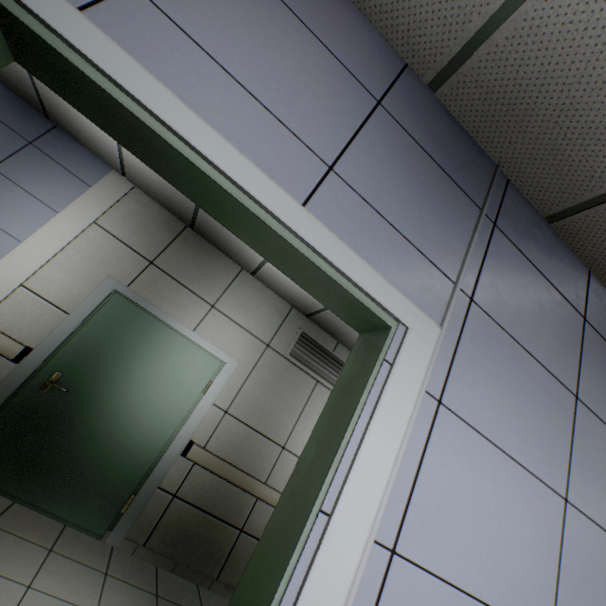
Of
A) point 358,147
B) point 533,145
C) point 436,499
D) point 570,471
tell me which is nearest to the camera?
point 436,499

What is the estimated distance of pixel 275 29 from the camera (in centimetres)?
115

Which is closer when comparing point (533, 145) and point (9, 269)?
point (533, 145)

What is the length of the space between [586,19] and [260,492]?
179 inches

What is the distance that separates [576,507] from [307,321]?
3.49m

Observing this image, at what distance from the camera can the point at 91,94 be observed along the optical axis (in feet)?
2.89

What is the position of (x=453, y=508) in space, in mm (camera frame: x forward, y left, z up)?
(1032, -511, -702)

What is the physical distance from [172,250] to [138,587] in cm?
346

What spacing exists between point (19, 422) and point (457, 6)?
4.49 meters

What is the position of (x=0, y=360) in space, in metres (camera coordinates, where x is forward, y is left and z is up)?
(3.00, 3.00, -0.57)

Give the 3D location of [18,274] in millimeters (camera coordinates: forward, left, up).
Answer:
(3180, 2986, 303)

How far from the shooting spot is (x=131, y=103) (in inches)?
33.9

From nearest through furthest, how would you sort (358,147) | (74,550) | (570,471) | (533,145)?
(358,147)
(570,471)
(533,145)
(74,550)

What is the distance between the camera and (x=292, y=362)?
170 inches

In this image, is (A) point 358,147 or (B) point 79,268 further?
(B) point 79,268

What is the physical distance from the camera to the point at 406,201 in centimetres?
127

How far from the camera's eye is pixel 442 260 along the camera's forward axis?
1.29 meters

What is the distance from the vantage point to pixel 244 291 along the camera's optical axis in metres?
4.25

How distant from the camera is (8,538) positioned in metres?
2.37

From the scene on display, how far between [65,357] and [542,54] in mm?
4323

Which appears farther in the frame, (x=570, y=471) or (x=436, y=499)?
(x=570, y=471)

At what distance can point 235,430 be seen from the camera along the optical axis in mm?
3801

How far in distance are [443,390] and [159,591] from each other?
3.44 meters
